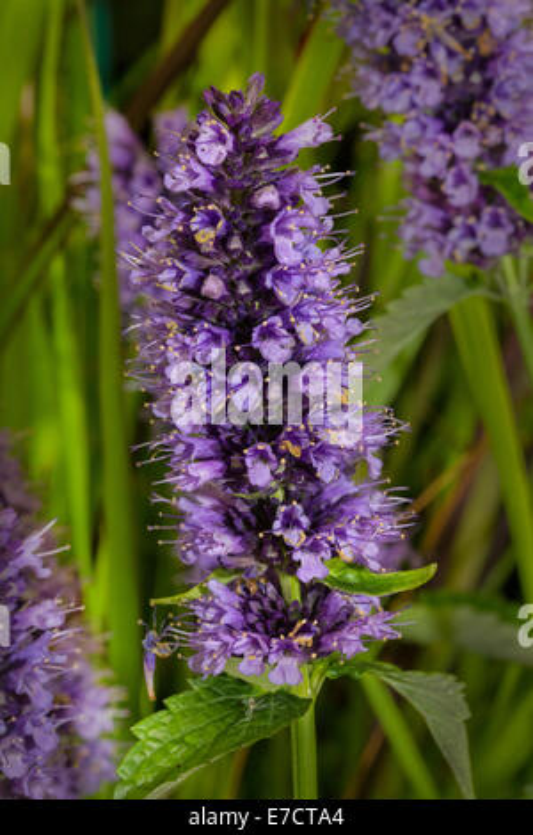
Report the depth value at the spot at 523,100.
33.8 centimeters
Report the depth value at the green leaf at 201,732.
25.5 centimeters
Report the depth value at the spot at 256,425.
25.5 centimeters
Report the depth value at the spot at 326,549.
25.5 centimeters
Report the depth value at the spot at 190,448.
25.7 centimeters
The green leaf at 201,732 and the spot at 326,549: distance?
3.6 centimeters
